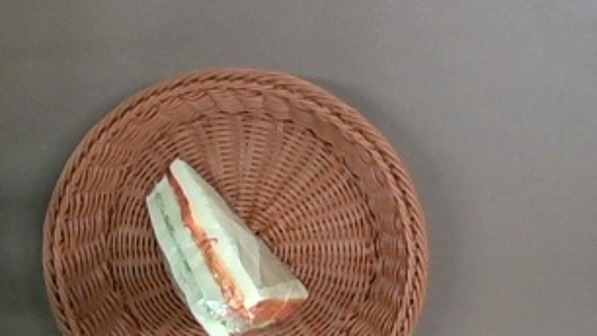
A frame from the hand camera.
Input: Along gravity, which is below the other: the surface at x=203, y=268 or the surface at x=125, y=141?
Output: The surface at x=125, y=141
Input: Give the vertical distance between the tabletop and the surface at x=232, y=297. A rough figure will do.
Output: ~0.12 metres
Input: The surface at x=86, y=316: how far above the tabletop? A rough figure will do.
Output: ~0.04 metres
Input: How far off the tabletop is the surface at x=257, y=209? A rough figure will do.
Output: ~0.02 metres
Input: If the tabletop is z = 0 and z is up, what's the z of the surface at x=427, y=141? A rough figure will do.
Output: ~0.00 metres
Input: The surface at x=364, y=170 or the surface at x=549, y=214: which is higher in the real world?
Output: The surface at x=364, y=170
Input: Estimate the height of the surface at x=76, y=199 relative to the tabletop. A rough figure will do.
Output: ~0.05 metres
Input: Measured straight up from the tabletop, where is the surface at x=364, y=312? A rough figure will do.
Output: ~0.02 metres
